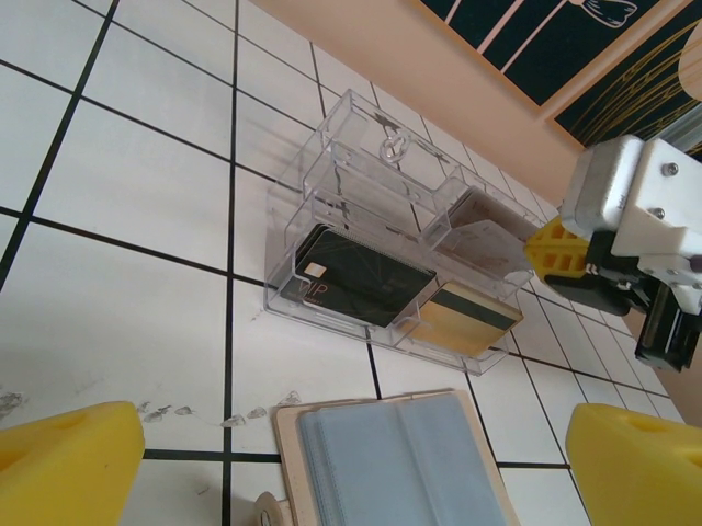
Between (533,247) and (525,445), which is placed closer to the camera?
(533,247)

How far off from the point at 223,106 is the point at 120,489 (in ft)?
1.015

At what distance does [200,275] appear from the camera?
236 millimetres

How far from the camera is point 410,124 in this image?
601 mm

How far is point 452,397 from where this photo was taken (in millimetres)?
300

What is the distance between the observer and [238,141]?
327 millimetres

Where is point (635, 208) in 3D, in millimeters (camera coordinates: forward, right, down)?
(170, 113, -22)

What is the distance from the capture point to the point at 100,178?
0.231 metres

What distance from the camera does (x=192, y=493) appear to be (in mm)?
173

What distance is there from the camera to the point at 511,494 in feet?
0.959

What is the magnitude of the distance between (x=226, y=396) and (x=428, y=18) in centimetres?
55.6

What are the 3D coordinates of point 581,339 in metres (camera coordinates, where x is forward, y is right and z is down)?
(0.542, 0.293, 0.093)

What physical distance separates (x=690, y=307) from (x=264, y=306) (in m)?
0.214

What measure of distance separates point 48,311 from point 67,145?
0.333 ft

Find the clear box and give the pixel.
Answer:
[362,143]

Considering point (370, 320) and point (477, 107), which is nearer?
point (370, 320)

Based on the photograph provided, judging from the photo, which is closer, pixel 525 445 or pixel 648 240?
pixel 648 240

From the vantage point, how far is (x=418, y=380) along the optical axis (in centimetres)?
30.0
